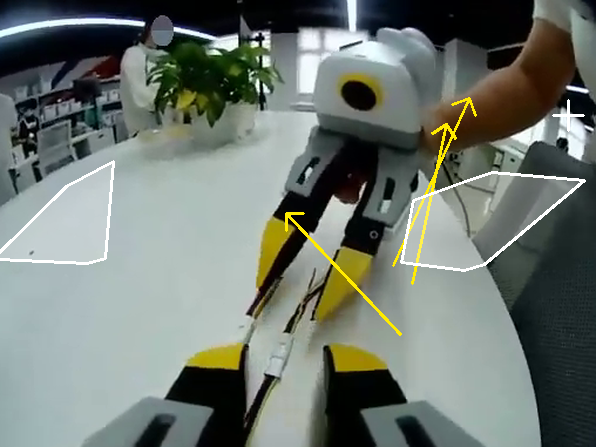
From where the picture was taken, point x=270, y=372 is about 5.2 inches away.
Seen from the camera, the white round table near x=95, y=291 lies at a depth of 6.7 inches.
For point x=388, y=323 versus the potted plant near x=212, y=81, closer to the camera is point x=388, y=323.
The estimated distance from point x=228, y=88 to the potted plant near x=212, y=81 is 1.9 inches.
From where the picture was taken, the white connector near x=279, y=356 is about 5.7 inches away.
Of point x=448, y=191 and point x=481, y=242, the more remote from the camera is point x=448, y=191.
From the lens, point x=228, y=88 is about 22.6 inches away.
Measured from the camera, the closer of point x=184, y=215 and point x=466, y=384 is point x=466, y=384.
